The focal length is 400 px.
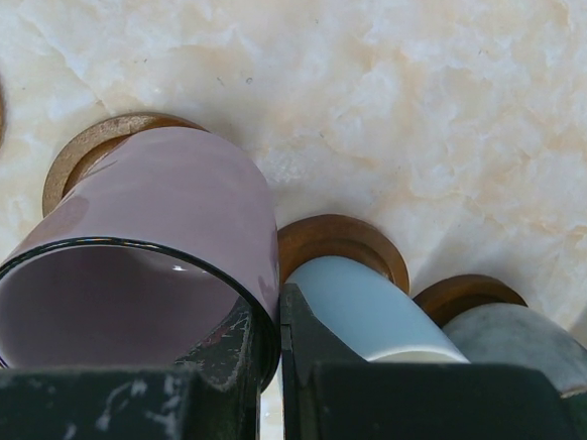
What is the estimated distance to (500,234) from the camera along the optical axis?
270mm

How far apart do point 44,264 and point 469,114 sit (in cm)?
22.8

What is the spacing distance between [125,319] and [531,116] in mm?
251

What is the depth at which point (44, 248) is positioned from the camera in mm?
95

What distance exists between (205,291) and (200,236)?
78 mm

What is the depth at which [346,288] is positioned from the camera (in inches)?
7.94

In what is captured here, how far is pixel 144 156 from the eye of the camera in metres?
0.136

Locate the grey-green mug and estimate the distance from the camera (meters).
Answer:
[512,338], 0.221 meters

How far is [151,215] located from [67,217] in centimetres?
2.3

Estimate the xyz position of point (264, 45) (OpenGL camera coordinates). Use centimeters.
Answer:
(-1.5, 8.8, -20.1)

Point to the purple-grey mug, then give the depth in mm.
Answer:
(165,213), 107 mm

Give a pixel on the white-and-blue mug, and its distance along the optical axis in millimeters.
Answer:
[366,308], 182 millimeters

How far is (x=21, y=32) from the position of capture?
0.591 feet

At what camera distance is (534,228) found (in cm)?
27.3

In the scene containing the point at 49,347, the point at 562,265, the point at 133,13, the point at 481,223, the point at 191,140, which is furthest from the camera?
the point at 562,265

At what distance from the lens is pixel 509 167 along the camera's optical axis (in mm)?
253

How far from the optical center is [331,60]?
0.210m

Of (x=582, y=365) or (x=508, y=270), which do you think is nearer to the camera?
(x=582, y=365)

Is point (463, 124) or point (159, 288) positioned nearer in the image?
point (159, 288)

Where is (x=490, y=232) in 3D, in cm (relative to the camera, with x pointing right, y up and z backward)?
(13.3, -0.9, -26.8)
